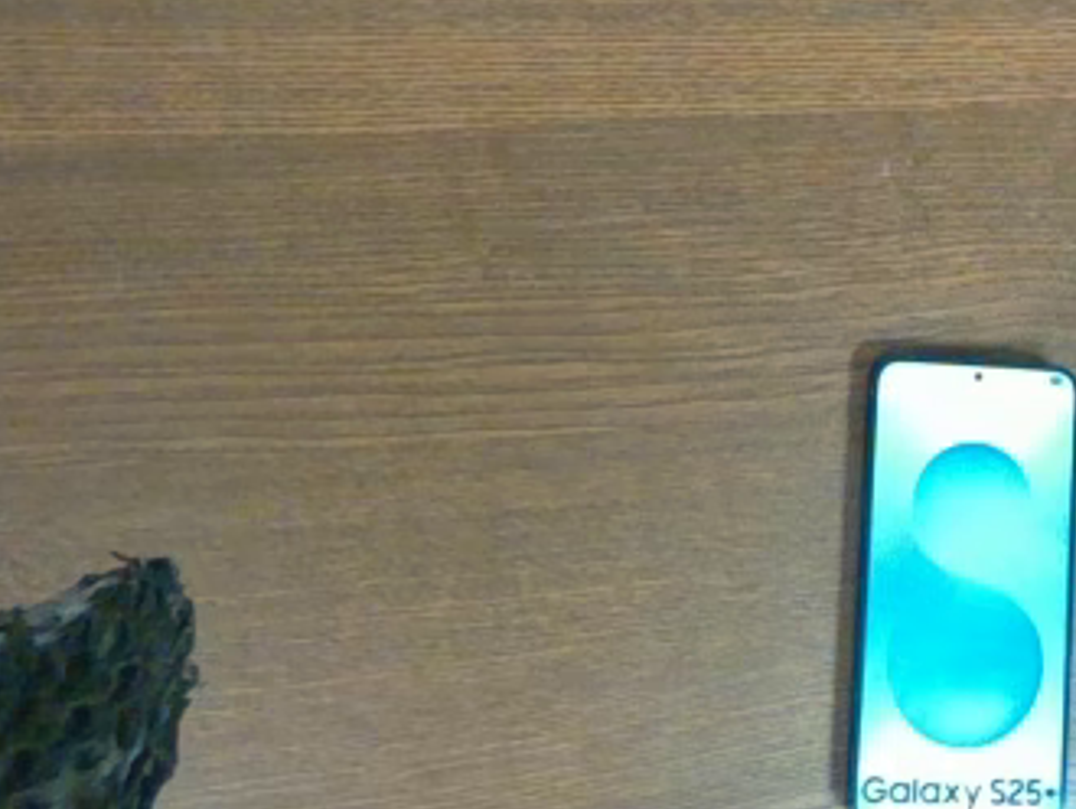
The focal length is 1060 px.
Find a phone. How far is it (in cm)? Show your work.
Position in the image: (970, 425)
Opposite edges: (860, 590), (1072, 598)
Apparent size = √((1072 - 860)² + (598 - 590)²) = 212 px
Physical size ≈ 7.6 cm
Depth = focal length × physical size / apparent size = 1060 × 7.6 / 212 = 38.0 cm
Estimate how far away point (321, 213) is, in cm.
35.5
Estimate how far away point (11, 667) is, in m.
0.07
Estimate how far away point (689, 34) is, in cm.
37.9
